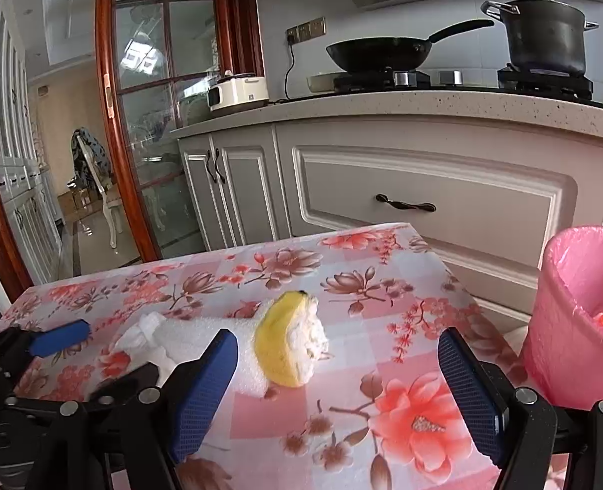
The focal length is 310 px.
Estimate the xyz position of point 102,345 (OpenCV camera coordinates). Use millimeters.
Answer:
(-239, 114, 295)

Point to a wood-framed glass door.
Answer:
[157, 125]

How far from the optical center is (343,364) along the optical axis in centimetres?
23.3

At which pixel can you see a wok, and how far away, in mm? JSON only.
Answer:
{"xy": [376, 52], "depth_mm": 660}

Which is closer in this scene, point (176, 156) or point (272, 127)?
point (272, 127)

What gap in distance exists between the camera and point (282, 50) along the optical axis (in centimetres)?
135.5

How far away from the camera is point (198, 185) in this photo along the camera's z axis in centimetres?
128.3

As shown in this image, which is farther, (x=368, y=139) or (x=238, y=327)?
(x=368, y=139)

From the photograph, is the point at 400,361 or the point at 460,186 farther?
the point at 460,186

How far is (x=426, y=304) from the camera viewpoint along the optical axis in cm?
27.9

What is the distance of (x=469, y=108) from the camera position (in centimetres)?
36.5

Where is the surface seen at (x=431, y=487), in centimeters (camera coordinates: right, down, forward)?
(7.1, 14.2, 12.6)

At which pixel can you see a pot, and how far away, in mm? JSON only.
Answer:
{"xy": [546, 35], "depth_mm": 349}

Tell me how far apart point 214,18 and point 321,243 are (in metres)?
1.668

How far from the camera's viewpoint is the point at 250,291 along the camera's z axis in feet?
1.154

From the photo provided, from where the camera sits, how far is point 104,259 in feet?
7.446

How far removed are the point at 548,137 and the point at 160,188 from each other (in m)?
1.610

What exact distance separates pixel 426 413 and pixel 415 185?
1.415ft

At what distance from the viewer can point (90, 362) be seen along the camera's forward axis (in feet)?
0.881

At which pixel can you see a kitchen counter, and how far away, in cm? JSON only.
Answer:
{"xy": [436, 105], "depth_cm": 40.1}

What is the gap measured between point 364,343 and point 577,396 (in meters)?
0.181
